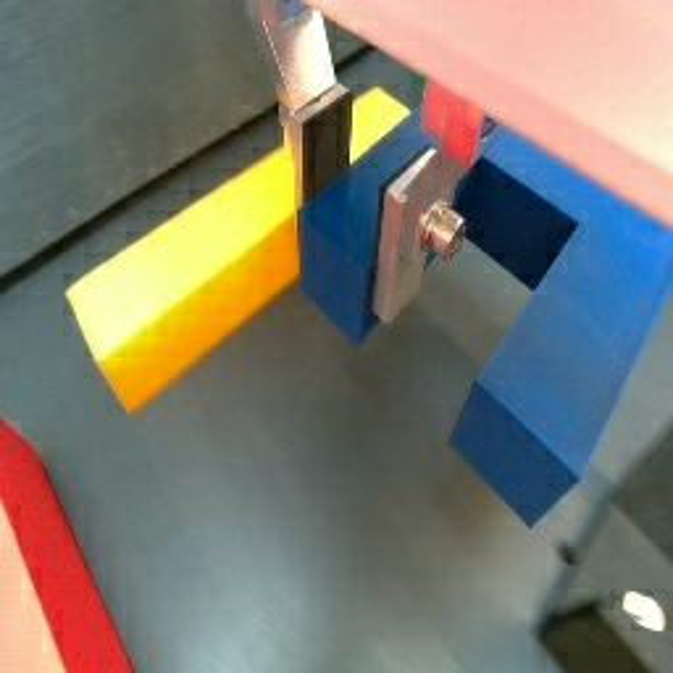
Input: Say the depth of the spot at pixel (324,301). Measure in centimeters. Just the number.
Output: 15.3
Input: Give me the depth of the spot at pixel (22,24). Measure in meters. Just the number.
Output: 0.218
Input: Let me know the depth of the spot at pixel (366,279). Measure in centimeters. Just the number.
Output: 13.1
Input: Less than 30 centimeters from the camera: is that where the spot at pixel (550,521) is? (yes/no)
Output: Yes.
